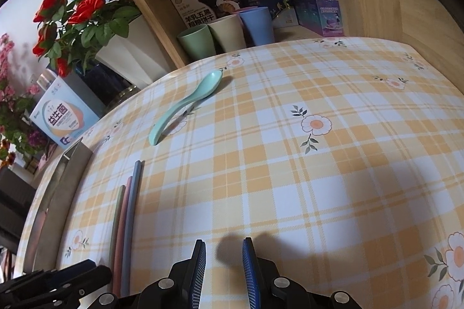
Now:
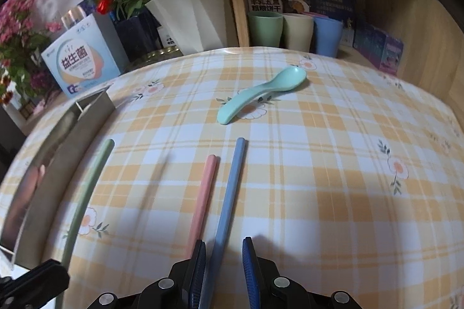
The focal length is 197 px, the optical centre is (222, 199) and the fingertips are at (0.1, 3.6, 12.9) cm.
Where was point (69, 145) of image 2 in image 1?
[61, 190]
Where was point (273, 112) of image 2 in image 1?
[191, 121]
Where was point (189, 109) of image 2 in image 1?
[136, 140]
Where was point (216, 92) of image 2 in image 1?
[155, 119]
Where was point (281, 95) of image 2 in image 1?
[202, 102]
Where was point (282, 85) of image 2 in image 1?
[200, 93]
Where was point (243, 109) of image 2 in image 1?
[168, 127]
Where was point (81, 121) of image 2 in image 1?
[66, 170]
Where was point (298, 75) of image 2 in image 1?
[214, 78]
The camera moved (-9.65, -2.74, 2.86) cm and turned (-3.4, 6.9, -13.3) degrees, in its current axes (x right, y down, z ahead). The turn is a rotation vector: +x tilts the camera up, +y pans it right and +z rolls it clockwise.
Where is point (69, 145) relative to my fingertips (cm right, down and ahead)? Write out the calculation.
In image 1: (61, 190)
Lens distortion: too large to triangulate
Estimated depth ≈ 18.5 cm
Right of the camera ≈ -19.2 cm
Down from the camera ≈ -6.9 cm
From the fingertips = (right, down, depth) − fingertips = (-19.2, -6.9, 18.5) − (0.1, 3.6, 12.9) = (-19.3, -10.5, 5.6) cm
Is that point where the fingertips would close? no
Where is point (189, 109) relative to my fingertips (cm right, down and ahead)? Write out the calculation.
In image 1: (136, 140)
Lens distortion: too large to triangulate
Estimated depth ≈ 21.9 cm
Right of the camera ≈ -4.0 cm
Down from the camera ≈ -11.0 cm
From the fingertips = (right, down, depth) − fingertips = (-4.0, -11.0, 21.9) − (0.1, 3.6, 12.9) = (-4.1, -14.6, 9.0) cm
Is that point where the fingertips would close? no
